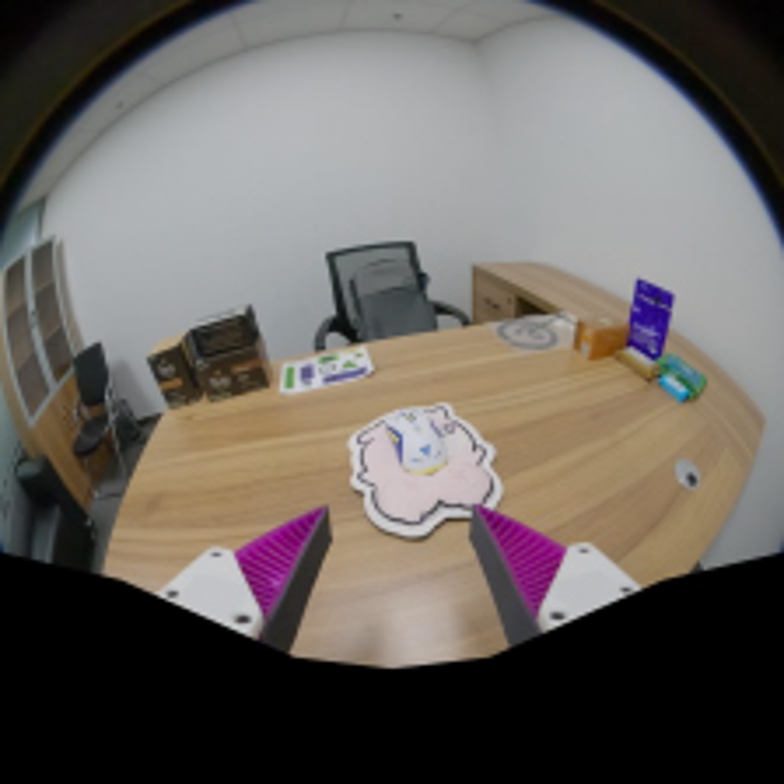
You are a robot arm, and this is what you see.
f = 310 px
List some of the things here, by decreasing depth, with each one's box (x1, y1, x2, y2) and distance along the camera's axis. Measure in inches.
black office chair: [315, 242, 469, 350]; 51.3 in
wooden cabinet: [472, 266, 546, 326]; 51.2 in
coiled grey cable: [497, 312, 578, 350]; 28.5 in
black brown box: [186, 332, 273, 402]; 22.7 in
black brown box: [189, 304, 259, 357]; 21.2 in
black brown box: [147, 336, 203, 410]; 20.9 in
white computer mouse: [385, 410, 448, 472]; 15.5 in
pink mouse pad: [346, 402, 504, 539]; 13.3 in

